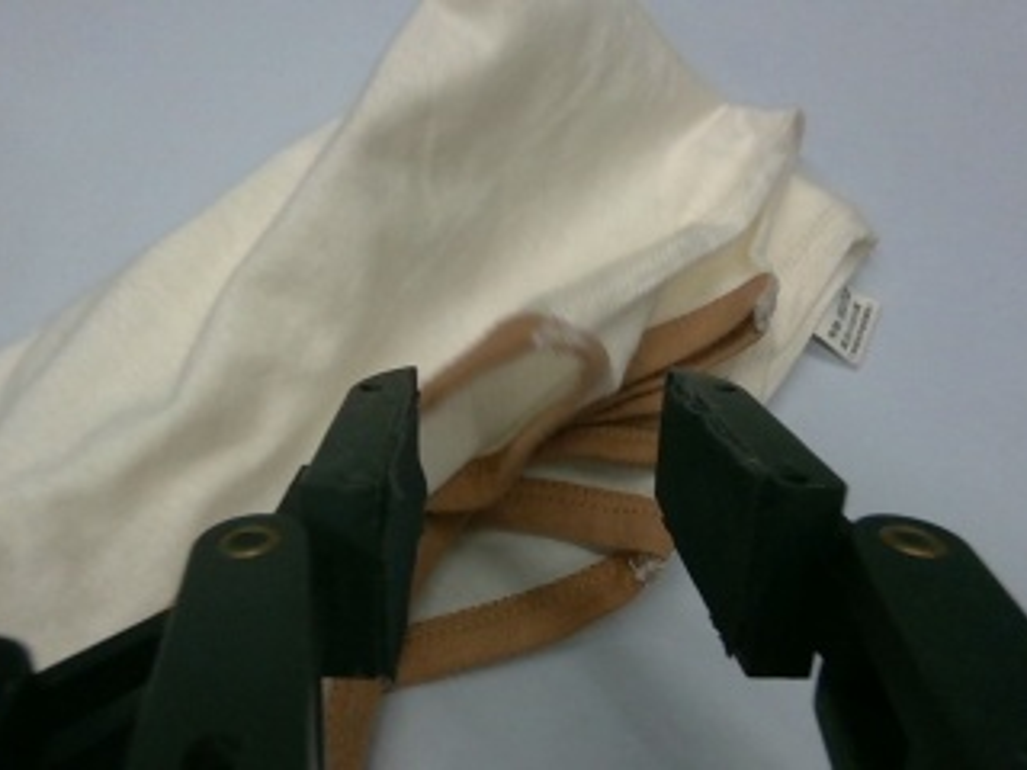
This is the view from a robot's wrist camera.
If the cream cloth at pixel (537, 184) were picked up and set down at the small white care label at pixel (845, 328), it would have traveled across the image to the right.
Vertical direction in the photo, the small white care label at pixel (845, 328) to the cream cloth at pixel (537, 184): up.
